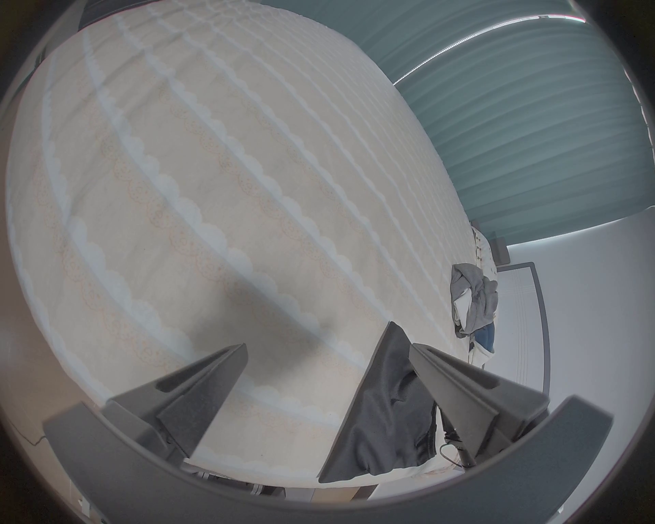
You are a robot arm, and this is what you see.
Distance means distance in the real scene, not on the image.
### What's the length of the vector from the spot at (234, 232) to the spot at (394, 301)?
approx 23.7 centimeters

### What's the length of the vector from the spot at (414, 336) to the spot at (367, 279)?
approx 16.5 centimeters

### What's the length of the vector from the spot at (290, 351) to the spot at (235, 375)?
approx 7.9 centimeters

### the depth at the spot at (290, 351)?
Its depth is about 14.9 centimeters.

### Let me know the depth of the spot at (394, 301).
It's about 26.2 centimeters away.

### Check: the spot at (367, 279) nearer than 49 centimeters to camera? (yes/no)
yes

